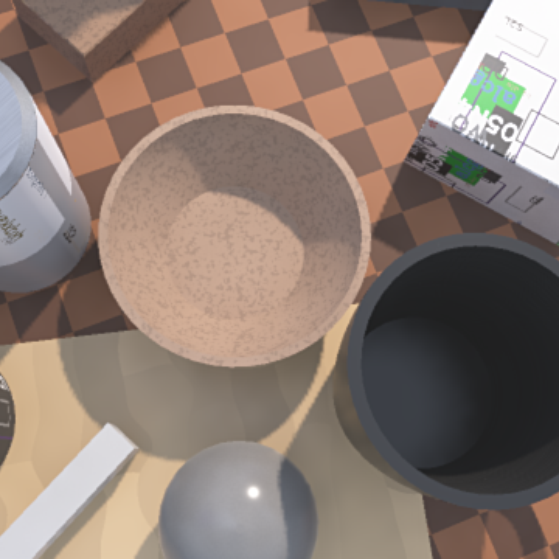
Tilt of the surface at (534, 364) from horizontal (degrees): 85
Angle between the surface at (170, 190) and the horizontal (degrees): 52
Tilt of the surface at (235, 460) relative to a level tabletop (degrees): 51
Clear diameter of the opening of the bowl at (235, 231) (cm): 11.2
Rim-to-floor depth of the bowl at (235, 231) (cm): 3.5
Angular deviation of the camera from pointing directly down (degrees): 14
